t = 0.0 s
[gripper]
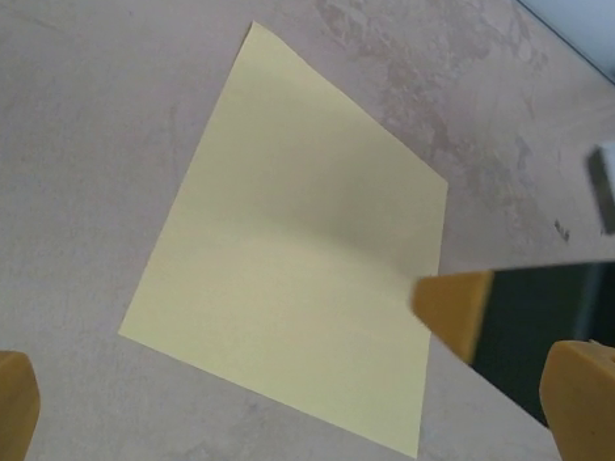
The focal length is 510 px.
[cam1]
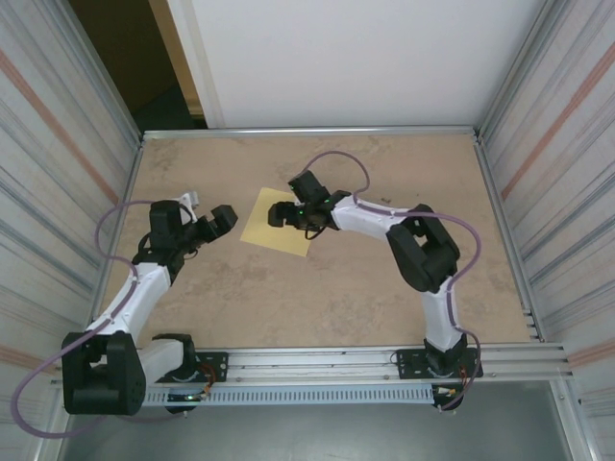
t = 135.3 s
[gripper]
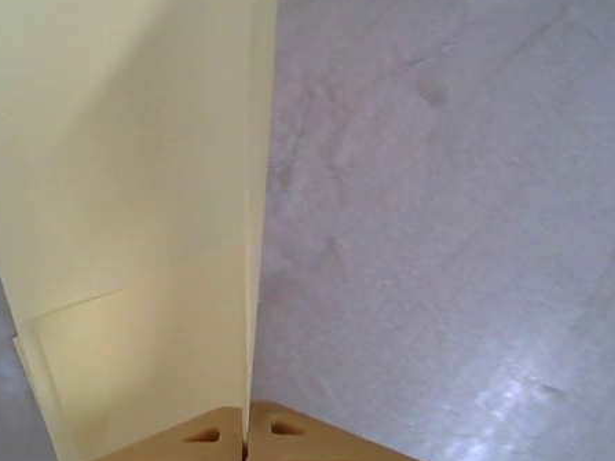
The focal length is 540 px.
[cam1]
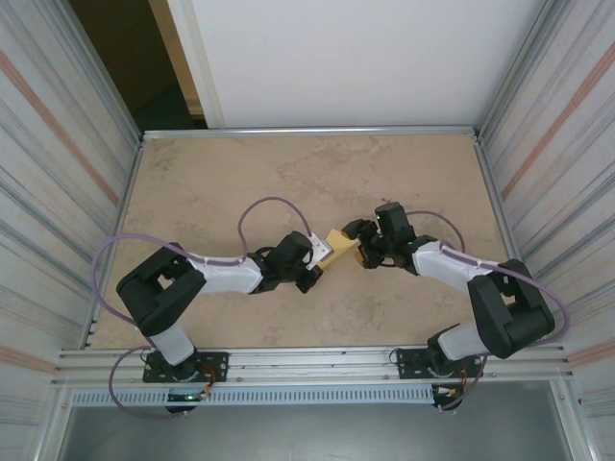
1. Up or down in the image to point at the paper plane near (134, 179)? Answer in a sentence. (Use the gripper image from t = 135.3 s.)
In the gripper's camera frame, the direction toward the paper plane near (134, 179) is up.
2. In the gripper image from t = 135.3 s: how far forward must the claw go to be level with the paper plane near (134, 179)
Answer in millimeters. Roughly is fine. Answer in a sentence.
Measured along the approach axis, the fingertips are short of the paper plane near (134, 179) by 41 millimetres.
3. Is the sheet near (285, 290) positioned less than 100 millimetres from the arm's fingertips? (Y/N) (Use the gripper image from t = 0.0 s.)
N
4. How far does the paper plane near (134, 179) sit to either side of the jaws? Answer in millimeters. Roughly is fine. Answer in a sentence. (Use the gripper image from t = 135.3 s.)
Centering the tool tip on the paper plane near (134, 179) calls for a sideways translation of 24 millimetres left.
